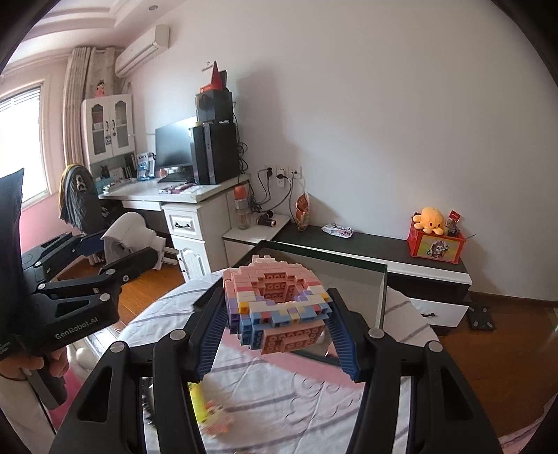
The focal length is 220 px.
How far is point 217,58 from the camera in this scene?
1.125 m

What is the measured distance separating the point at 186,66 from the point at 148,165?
3.362 ft

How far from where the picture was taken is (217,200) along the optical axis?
116.7 centimetres

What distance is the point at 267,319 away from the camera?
81 mm

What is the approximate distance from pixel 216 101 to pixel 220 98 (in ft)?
0.136

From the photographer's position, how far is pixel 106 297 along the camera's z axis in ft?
0.307

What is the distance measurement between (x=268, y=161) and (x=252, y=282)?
53.45 inches

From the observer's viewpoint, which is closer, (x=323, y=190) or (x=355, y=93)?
(x=355, y=93)

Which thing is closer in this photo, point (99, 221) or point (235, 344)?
point (235, 344)

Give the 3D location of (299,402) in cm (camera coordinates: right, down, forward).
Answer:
(3.1, 20.7, 21.5)

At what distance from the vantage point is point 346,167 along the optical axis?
1.167m

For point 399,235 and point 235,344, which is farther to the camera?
point 399,235

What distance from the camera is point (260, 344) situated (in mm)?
83

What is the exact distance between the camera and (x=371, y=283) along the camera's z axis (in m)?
0.401

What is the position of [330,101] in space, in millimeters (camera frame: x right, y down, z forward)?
(318, -797, 1029)

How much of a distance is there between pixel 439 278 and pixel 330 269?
821 millimetres

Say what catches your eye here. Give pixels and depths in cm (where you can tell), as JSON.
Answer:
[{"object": "red toy box", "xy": [438, 246], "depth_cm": 92.1}, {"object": "low cabinet", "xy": [384, 251], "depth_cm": 107.7}, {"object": "pastel brick-built model", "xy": [276, 304]}]

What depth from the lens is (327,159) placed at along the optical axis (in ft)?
3.915
